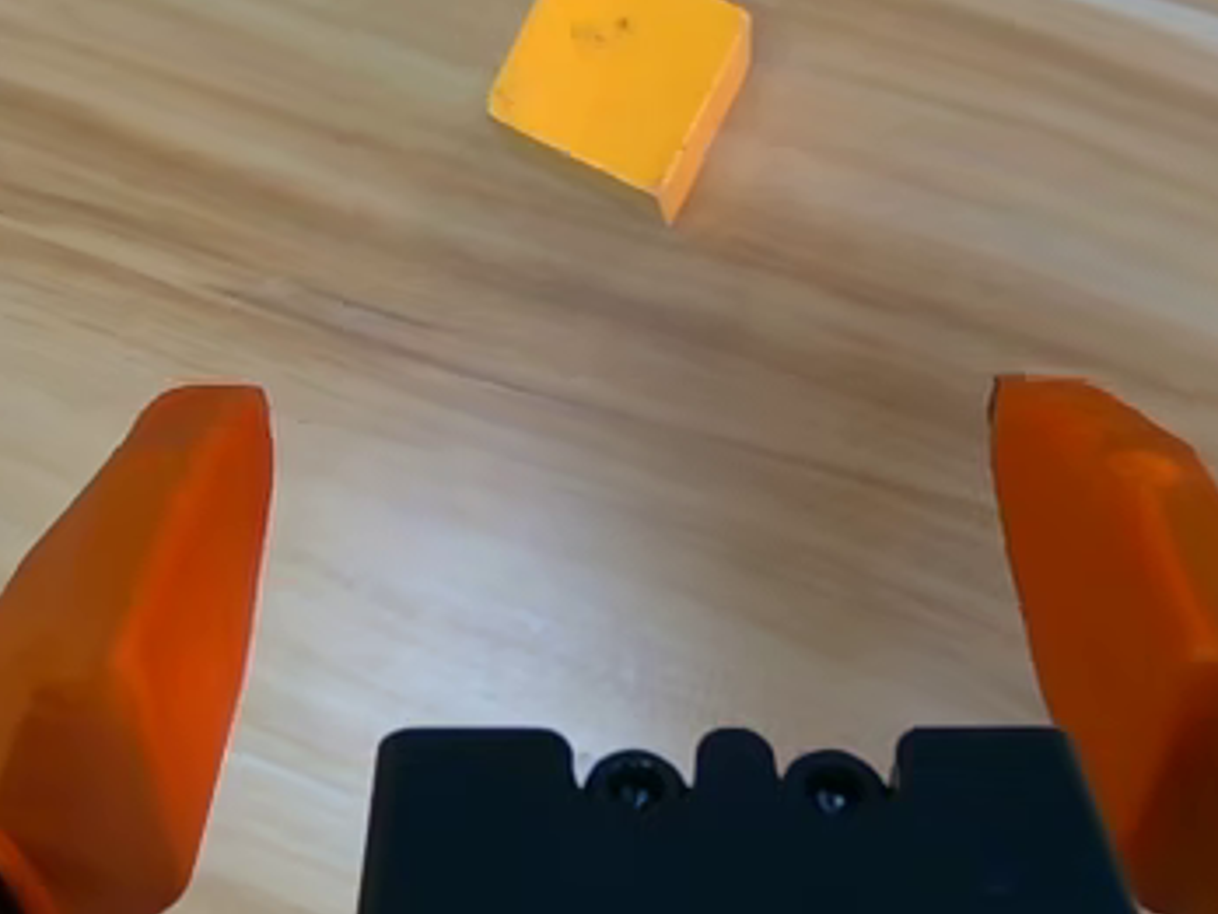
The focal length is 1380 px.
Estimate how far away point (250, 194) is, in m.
0.312
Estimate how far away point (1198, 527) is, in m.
0.116
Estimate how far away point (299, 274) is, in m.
0.309
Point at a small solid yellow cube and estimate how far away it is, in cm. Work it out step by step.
Position in the image: (628, 61)
Edges: (527, 25), (718, 120)
Size in pixels = √((718 − 527)² + (120 − 25)²) = 213 px
Actual size ≈ 4.2 cm
Distance = focal length × actual size / size in pixels = 1380 × 4.2 / 213 = 27.2 cm
